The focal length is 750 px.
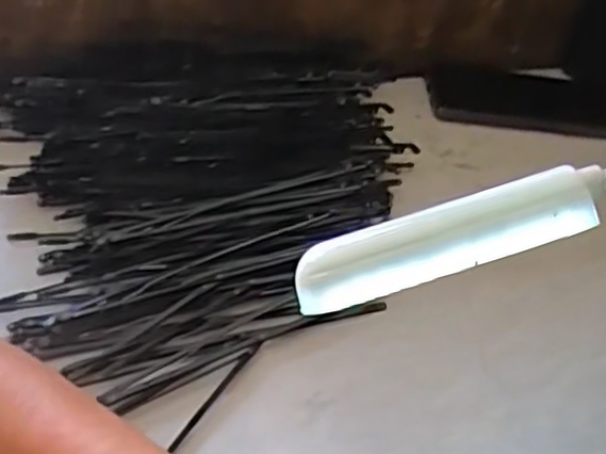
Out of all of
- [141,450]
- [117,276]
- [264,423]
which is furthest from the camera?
[117,276]

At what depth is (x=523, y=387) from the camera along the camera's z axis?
0.415 metres

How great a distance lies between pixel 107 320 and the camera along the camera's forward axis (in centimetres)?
40.3

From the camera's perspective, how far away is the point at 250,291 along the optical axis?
434mm

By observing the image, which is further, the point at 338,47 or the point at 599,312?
the point at 338,47

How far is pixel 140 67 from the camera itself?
52.1 cm

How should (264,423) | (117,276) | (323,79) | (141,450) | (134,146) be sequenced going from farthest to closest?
(323,79) > (134,146) > (117,276) > (264,423) > (141,450)

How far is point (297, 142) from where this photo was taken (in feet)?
1.697

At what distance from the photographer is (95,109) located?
491 mm

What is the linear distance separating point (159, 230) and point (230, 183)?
59 millimetres

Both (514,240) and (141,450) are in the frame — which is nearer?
(514,240)

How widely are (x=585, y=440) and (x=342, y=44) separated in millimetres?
369

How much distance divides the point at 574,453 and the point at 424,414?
0.081 meters

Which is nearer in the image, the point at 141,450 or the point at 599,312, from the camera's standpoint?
the point at 141,450

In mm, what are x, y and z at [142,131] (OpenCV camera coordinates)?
(-104, -62, 483)

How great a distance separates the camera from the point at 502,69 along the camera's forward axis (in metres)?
0.697

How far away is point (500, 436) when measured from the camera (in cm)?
39.5

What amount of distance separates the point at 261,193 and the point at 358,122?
109 mm

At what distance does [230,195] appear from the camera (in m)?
0.477

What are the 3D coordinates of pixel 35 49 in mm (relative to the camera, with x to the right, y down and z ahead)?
(-181, -120, 508)

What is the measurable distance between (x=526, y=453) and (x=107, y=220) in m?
0.270

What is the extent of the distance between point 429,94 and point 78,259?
1.072ft

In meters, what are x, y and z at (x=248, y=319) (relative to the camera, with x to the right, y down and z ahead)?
(-0.030, 0.052, 0.423)
